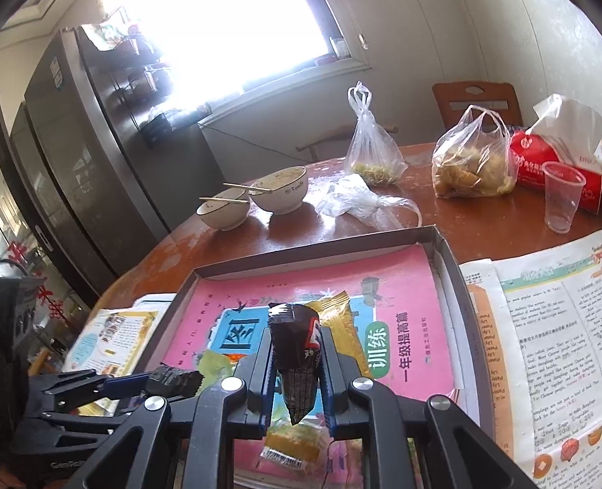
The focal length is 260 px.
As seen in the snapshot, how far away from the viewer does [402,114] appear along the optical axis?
1.06m

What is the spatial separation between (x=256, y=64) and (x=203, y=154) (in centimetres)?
56.9

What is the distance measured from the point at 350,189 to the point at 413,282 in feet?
0.54

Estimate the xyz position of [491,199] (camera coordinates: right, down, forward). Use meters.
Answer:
(0.279, -0.073, 0.295)

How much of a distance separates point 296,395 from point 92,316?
2.033ft

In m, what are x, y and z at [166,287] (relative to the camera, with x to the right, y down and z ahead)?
(-0.239, 0.073, 0.404)

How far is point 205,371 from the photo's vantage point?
0.18 meters

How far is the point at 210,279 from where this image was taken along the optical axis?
32.7 cm

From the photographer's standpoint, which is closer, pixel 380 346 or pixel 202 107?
pixel 380 346

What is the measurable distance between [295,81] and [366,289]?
46.82 inches

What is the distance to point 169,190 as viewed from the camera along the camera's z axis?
955 millimetres

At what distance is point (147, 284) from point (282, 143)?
1.03 m

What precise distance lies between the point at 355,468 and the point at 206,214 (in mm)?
451

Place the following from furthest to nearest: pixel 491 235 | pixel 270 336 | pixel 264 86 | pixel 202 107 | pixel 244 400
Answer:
pixel 264 86, pixel 202 107, pixel 491 235, pixel 270 336, pixel 244 400

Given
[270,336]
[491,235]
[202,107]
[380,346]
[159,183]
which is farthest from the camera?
[202,107]

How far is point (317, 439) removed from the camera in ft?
0.38

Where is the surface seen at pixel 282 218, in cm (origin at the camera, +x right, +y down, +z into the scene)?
(-3.3, -4.6, 45.6)

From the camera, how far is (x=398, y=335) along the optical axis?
18.1 centimetres

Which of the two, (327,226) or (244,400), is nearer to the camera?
(244,400)

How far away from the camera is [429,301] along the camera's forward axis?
19.2cm

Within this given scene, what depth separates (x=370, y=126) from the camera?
395mm

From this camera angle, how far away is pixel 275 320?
0.328 ft

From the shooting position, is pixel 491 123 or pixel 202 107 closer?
pixel 491 123
